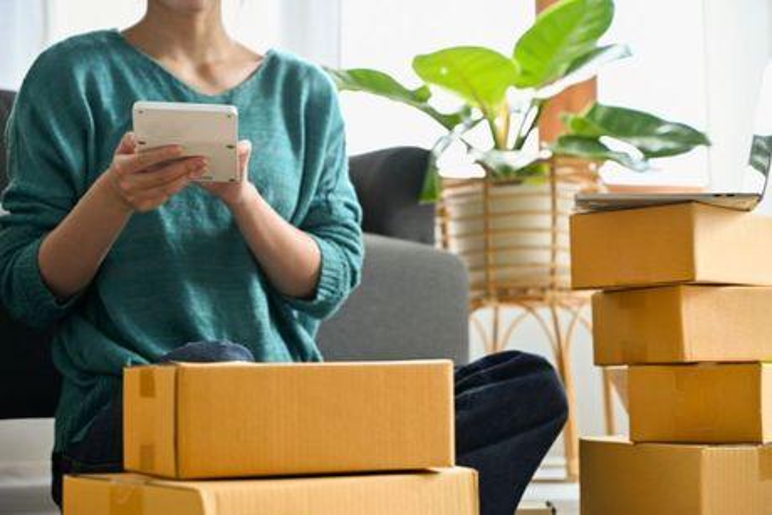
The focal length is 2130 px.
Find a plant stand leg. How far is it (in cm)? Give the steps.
Position in the image: (569, 396)
Edge pixels: (554, 304), (574, 480)
Span in the image = √((574 - 554)² + (480 - 304)²) = 177 px
Actual span ≈ 33.5 cm
Depth = focal length · actual span / span in the image = 2130 · 33.5 / 177 = 403.1 cm
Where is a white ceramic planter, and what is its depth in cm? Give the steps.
Position in the image: (511, 234)
Edge pixels: (447, 217), (568, 247)
Span in the image = √((568 - 447)² + (247 - 217)²) = 125 px
Actual span ≈ 22.7 cm
Depth = focal length · actual span / span in the image = 2130 · 22.7 / 125 = 386.8 cm
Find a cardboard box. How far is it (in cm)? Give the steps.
Position in the image: (286, 418)
Edge pixels: (125, 421), (450, 415)
Span in the image = √((450 - 125)² + (421 - 415)²) = 325 px
Actual span ≈ 34.0 cm
Depth = focal length · actual span / span in the image = 2130 · 34.0 / 325 = 222.8 cm
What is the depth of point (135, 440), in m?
2.307
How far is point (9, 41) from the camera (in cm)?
390.4
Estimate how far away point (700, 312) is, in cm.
268.9
